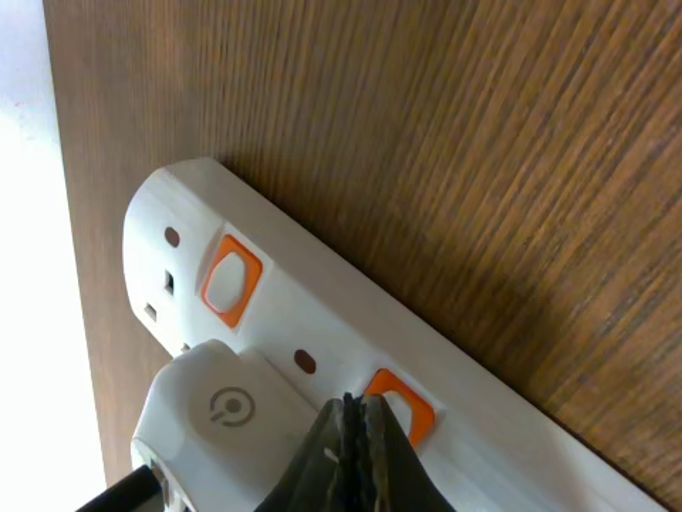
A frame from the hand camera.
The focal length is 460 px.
I want to know how far the surface at (522, 74) is from the camera. Round it.
Answer:
That's 9 centimetres.
i need the depth for the surface at (250, 142)
Round it.
Answer:
Depth: 14 centimetres.
From where this photo was taken, how far away is the surface at (257, 78)? Round it.
Answer:
Roughly 13 centimetres.
